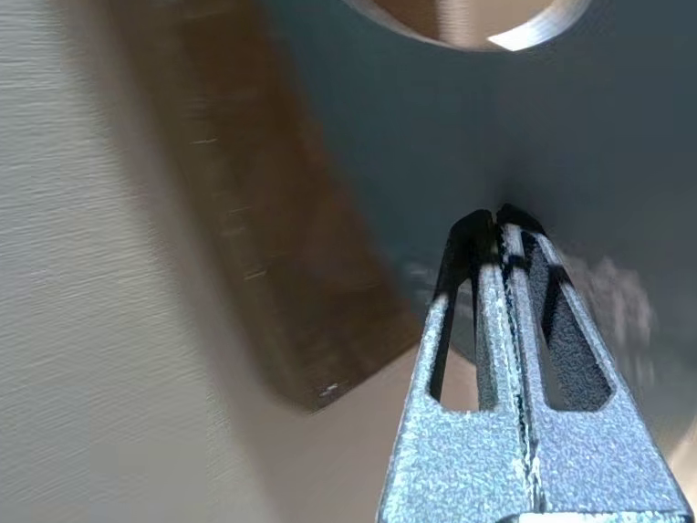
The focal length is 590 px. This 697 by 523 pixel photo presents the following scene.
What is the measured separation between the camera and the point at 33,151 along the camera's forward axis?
12.5cm

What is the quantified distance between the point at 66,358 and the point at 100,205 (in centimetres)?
3.8

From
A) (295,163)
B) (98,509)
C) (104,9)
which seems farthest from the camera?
(98,509)

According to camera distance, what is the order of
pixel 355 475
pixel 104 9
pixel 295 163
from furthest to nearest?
pixel 355 475, pixel 295 163, pixel 104 9

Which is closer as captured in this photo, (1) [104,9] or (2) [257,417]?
(1) [104,9]

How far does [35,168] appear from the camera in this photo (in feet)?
0.416

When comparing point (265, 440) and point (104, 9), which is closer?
point (104, 9)

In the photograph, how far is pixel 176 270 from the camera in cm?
15.3

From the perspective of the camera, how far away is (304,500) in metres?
0.220

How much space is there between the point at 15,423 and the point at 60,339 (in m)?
0.022

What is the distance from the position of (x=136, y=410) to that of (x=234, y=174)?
71mm

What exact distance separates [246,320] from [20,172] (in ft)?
0.197

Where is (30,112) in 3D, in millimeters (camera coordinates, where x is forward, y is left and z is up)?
(122, 59, 28)

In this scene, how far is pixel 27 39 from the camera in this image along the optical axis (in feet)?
0.380

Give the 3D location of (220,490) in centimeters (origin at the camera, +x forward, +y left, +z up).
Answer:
(19.4, 3.9, -7.2)

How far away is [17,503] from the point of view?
157 mm

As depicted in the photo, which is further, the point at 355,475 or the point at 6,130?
the point at 355,475

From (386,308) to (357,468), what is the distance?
0.086 m

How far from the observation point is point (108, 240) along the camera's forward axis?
0.461 feet

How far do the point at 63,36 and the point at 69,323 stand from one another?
6.2 centimetres

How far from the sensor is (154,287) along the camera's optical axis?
15.2cm

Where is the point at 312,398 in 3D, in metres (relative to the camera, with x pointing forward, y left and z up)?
(0.176, 0.010, -0.040)

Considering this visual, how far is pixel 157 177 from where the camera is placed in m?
0.138
